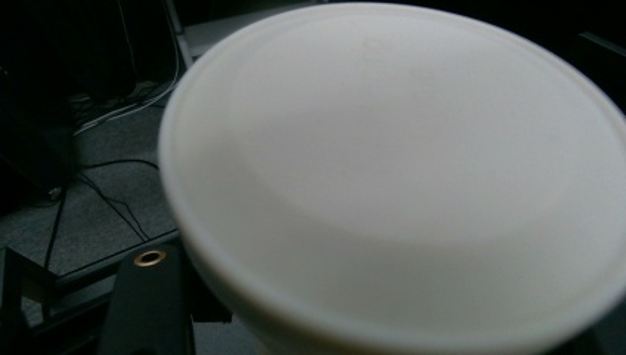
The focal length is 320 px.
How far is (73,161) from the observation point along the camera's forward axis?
157.6 centimetres

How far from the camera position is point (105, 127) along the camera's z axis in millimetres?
1740

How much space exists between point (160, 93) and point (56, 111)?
51.5 centimetres

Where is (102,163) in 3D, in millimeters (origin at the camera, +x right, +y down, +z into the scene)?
(-1046, -72, 1581)

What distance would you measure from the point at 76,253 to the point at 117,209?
22.9 cm

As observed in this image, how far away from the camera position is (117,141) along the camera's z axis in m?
1.670

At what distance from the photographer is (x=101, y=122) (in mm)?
1776

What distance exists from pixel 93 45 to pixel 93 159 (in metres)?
0.701

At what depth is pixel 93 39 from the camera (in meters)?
1.783

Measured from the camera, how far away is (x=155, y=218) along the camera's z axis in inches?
54.68

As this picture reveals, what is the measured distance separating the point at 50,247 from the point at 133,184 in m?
0.397

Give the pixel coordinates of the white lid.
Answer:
[399, 178]

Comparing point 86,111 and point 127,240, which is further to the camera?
point 86,111

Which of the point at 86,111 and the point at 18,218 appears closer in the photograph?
the point at 18,218

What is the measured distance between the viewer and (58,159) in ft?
4.797

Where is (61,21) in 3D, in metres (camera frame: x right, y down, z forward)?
(-1.315, -0.815, 1.660)

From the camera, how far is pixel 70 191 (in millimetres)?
1471
